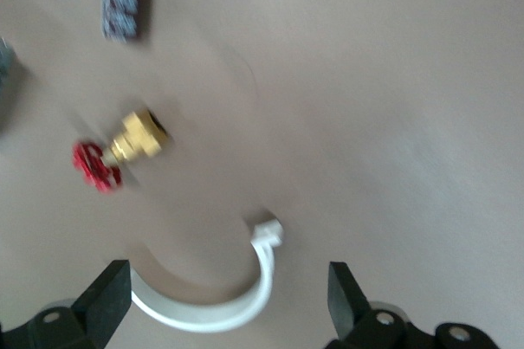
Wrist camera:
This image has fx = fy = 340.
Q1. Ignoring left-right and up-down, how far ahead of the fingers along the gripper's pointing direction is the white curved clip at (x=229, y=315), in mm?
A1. roughly 181 millimetres

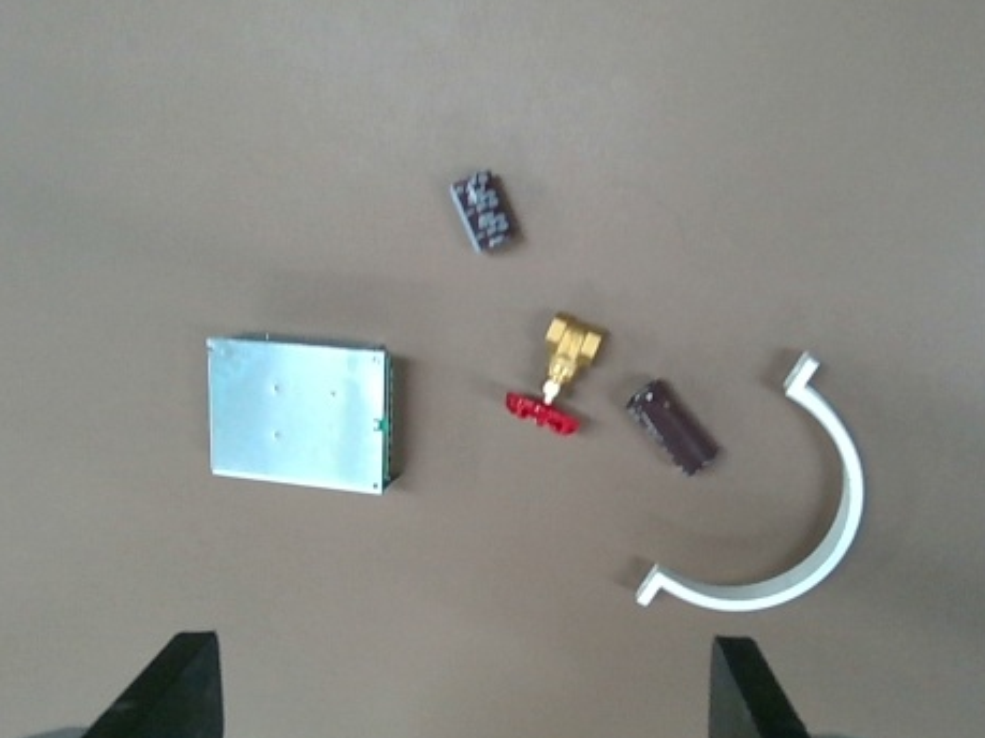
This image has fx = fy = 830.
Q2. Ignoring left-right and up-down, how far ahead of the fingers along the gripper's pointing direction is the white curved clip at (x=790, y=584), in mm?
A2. roughly 372 millimetres

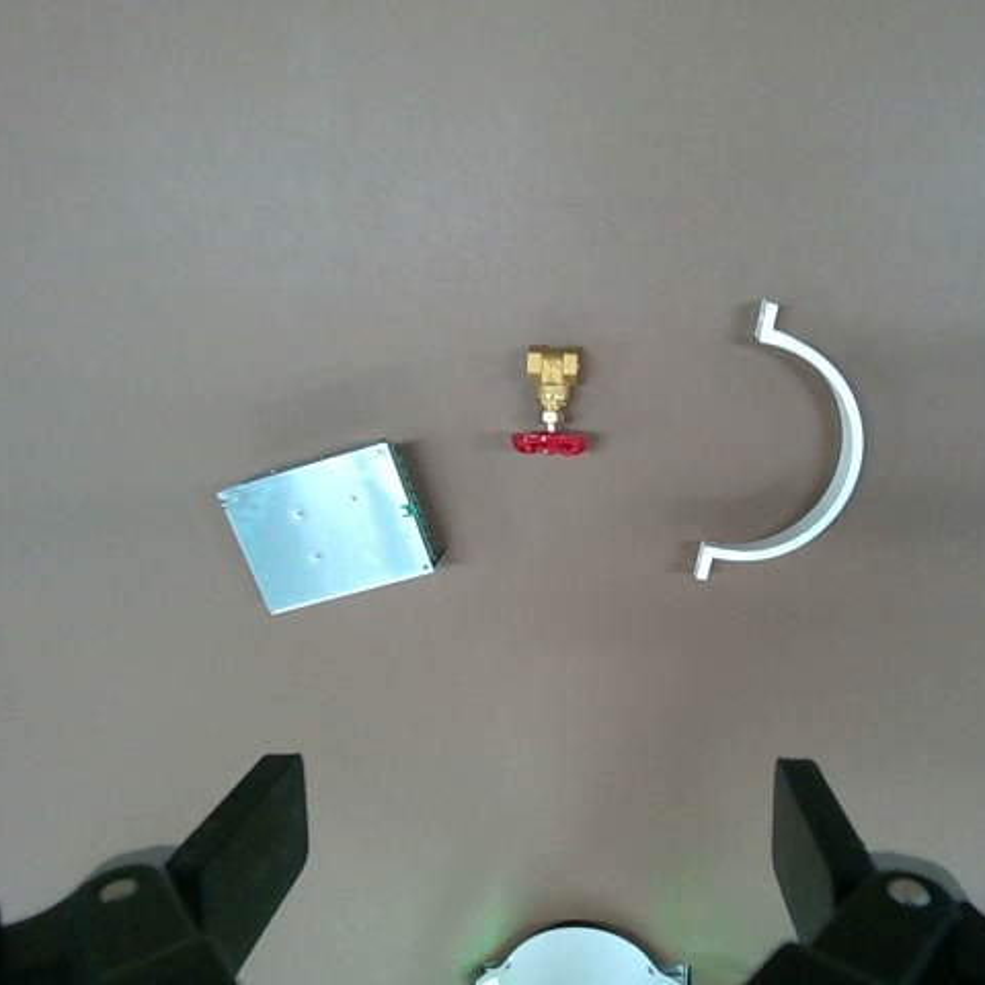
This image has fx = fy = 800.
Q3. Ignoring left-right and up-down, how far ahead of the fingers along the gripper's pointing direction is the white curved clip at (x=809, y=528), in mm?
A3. roughly 398 millimetres

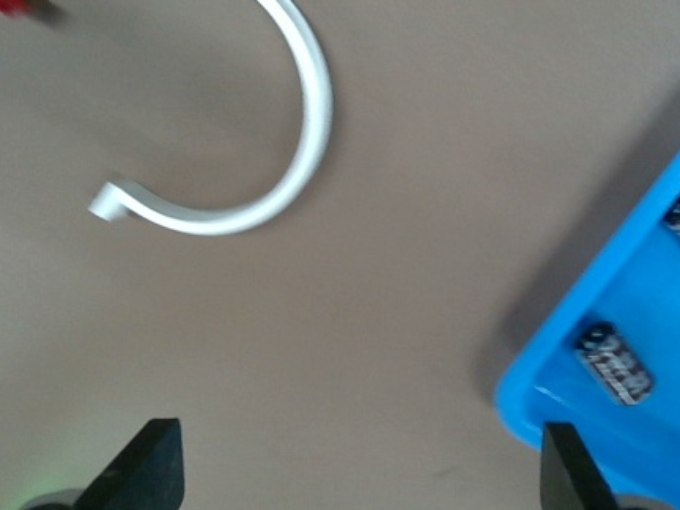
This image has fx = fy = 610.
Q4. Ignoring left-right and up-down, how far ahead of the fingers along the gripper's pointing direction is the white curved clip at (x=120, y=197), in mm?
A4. roughly 218 millimetres

